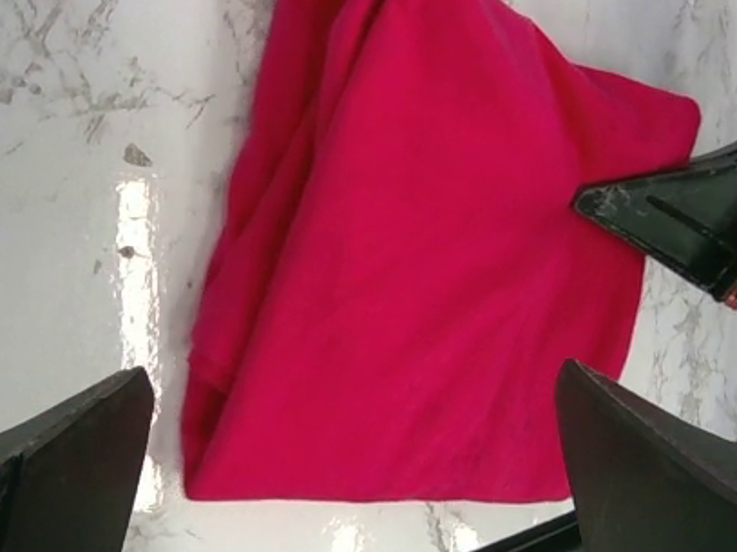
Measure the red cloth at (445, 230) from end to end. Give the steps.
True size ≈ 22.1 cm
Edges: (383, 499), (498, 1)
Size in the image = sqrt((498 - 383)^2 + (499 - 1)^2) = 511 px
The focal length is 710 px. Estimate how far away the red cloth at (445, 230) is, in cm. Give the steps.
Depth = focal length * true size / size in the image = 710 * 22.1 / 511 = 30.7 cm
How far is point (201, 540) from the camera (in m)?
0.30
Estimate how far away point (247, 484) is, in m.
0.28
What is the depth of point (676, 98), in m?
0.36
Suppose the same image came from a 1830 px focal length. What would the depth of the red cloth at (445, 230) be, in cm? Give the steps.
Depth = focal length * true size / size in the image = 1830 * 22.1 / 511 = 79.1 cm
